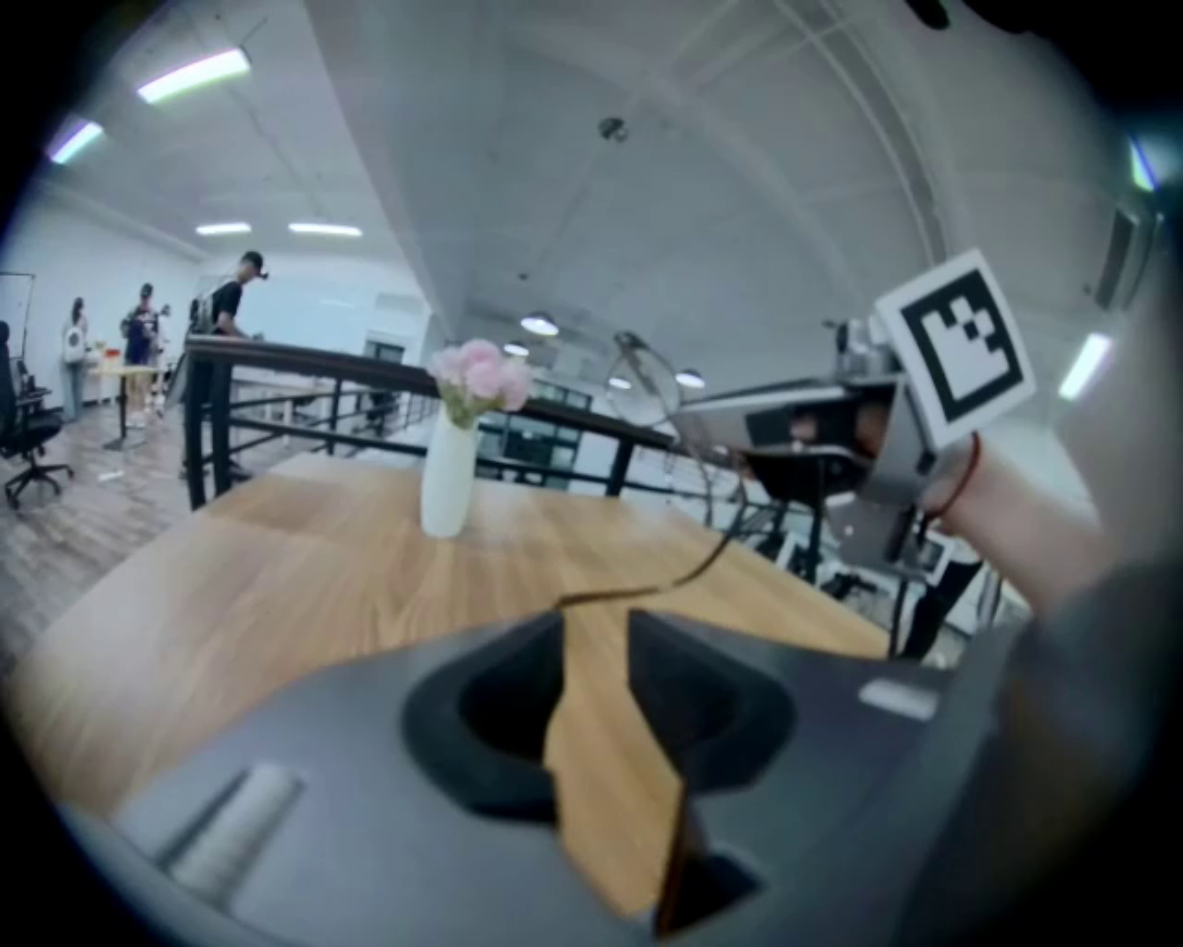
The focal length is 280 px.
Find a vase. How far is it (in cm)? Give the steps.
Pixel: (450, 472)
Opposite edges: (423, 468), (474, 477)
Apparent span = sqrt((474 - 423)^2 + (477 - 468)^2) = 52 px
True span: about 7.7 cm
Depth = focal length * true span / apparent span = 280 * 7.7 / 52 = 41.5 cm
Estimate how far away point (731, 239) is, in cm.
250.9
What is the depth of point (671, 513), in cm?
91.9
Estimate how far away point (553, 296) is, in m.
4.39
